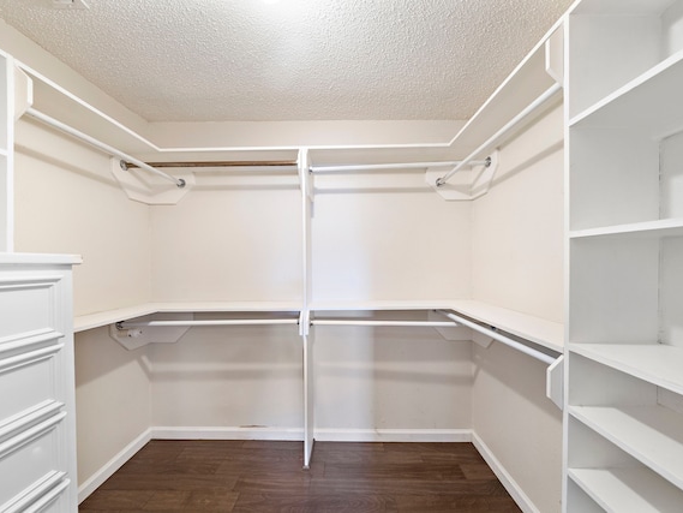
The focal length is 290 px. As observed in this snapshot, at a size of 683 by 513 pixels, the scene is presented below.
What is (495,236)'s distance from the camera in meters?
1.67

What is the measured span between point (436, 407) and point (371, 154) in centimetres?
172

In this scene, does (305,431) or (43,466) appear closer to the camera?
(43,466)

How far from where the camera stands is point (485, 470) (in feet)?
5.46

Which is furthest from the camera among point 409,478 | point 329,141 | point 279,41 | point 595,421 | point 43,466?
point 329,141

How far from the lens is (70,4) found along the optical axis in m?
1.09

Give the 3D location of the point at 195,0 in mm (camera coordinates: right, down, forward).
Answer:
(-527, -924, 1077)

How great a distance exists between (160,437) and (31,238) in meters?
1.49

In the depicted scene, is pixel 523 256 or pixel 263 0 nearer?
pixel 263 0

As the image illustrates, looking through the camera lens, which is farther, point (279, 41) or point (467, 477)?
point (467, 477)

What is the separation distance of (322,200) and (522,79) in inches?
49.5

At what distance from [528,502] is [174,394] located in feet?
7.03

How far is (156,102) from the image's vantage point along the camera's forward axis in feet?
5.83

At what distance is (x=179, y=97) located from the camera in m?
1.72

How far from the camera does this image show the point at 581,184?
81cm

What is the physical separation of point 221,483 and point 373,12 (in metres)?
2.35

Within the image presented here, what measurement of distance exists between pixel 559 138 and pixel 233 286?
1.95 m

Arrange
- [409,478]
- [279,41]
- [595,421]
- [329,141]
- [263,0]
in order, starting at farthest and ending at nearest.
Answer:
1. [329,141]
2. [409,478]
3. [279,41]
4. [263,0]
5. [595,421]

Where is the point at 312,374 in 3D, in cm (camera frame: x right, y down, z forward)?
(-18, 75, 187)

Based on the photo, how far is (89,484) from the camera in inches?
61.0

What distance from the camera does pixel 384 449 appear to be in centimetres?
187

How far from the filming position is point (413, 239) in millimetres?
1981

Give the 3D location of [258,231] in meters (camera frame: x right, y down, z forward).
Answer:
(-0.56, -0.17, 2.01)
